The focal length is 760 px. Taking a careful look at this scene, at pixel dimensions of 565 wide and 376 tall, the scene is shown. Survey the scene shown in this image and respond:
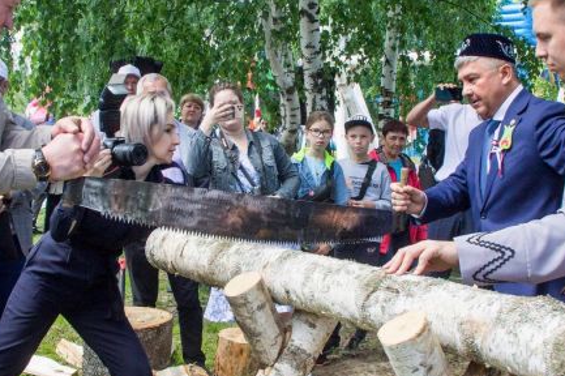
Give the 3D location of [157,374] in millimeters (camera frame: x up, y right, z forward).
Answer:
(-1096, -739, 4434)

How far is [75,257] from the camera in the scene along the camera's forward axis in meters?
3.54

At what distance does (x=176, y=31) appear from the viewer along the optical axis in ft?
32.2

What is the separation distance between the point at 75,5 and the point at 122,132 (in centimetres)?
573

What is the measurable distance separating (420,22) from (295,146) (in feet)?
8.39

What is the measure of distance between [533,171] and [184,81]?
23.6 feet

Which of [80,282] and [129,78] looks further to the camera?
[129,78]

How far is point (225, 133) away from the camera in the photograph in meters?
5.98

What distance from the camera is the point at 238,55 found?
9.02m

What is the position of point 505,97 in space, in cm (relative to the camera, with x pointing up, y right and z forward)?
(44, 108, 373)

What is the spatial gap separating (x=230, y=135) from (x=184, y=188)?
293cm

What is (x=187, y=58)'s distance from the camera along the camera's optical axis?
32.8 feet

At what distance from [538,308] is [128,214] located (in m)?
1.63

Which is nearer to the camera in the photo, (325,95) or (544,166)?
(544,166)

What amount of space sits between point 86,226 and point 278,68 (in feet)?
21.6

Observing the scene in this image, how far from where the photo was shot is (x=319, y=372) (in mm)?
5850

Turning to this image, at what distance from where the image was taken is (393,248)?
6.75m

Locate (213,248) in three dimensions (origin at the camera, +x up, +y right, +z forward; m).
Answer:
(-0.27, -0.31, 3.39)

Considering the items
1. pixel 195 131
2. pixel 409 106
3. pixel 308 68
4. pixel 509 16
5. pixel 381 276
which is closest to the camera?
pixel 381 276

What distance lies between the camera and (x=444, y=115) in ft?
18.3

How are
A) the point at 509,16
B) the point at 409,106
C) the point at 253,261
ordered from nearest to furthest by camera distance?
the point at 253,261 < the point at 409,106 < the point at 509,16

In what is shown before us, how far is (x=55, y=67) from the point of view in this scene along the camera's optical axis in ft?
29.9
